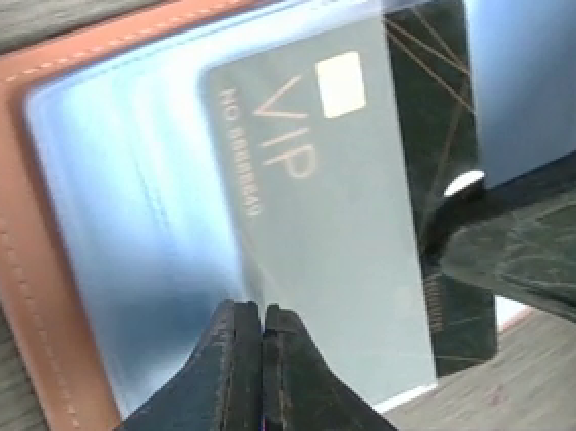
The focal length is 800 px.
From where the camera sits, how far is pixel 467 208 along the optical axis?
0.167 m

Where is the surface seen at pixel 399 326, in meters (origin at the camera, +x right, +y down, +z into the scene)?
(0.024, 0.024, 0.173)

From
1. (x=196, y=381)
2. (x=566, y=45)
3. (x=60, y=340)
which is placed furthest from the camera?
(x=566, y=45)

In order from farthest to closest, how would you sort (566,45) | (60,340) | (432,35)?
(566,45), (432,35), (60,340)

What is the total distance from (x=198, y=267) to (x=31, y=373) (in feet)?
0.111

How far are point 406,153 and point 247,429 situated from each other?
0.086m

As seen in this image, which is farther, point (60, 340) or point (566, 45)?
point (566, 45)

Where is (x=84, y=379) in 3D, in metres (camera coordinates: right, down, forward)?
(-0.035, 0.029, 0.138)

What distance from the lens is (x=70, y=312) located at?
13.3 cm

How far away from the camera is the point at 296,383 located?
103 millimetres

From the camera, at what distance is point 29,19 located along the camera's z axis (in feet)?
0.398

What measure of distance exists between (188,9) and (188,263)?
4.4cm

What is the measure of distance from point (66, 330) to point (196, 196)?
32mm

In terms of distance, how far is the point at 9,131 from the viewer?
4.73 inches

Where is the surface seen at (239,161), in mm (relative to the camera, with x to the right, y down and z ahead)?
(-9, -10, 144)

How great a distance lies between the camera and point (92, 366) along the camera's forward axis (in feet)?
0.453

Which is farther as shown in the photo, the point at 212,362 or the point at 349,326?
the point at 349,326

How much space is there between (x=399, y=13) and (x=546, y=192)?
4.6 centimetres

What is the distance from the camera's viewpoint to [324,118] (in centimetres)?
15.1

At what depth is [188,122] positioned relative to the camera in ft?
0.448

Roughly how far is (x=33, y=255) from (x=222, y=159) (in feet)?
0.120

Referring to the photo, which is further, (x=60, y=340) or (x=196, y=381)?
(x=60, y=340)

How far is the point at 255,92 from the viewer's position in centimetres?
14.2
